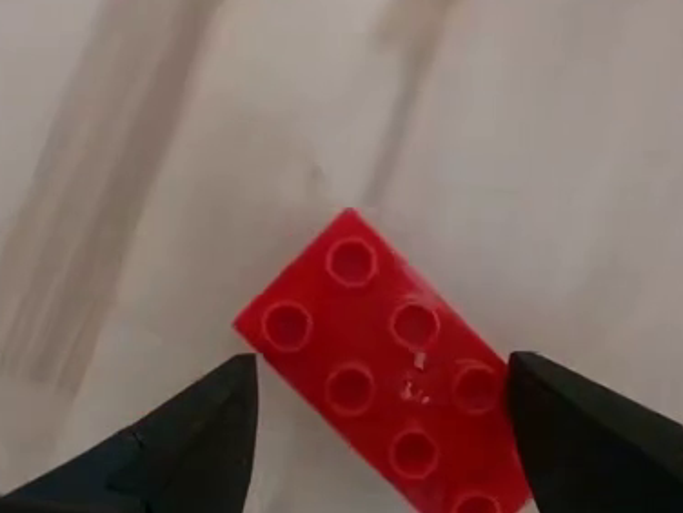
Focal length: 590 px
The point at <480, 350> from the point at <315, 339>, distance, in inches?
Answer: 1.2 inches
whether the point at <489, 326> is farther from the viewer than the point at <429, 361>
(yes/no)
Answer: Yes
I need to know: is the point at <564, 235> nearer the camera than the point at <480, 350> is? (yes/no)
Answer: No
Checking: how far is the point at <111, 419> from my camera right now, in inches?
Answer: 4.9 inches
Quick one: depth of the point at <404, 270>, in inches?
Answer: 4.3 inches
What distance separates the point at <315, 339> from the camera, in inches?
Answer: 4.2 inches
